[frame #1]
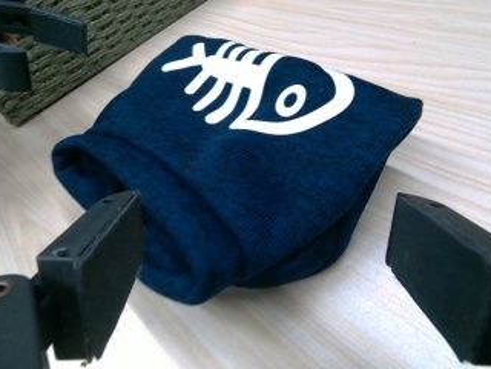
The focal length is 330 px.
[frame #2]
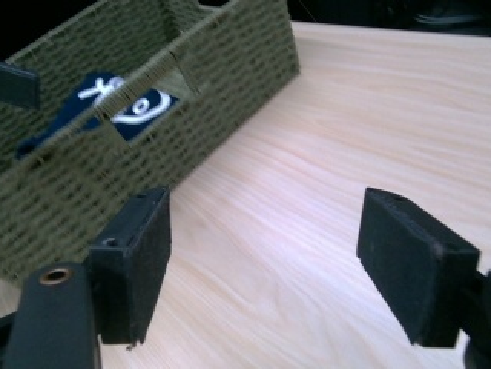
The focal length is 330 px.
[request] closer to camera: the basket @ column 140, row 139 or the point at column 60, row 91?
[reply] The basket @ column 140, row 139.
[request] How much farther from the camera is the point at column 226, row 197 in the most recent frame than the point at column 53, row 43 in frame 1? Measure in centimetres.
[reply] 7.9cm.
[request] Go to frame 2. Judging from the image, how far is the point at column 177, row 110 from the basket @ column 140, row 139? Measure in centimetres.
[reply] 4.5cm.
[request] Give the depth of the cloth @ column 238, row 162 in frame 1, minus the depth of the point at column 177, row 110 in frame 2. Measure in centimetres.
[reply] -13.8cm.
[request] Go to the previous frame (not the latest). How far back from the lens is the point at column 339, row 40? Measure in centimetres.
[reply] 31.2cm.
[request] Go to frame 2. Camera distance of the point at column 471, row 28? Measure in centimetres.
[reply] 131.7cm.
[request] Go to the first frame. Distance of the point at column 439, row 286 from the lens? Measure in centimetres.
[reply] 7.8cm.
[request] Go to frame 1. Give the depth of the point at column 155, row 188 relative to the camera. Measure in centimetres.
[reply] 17.6cm.
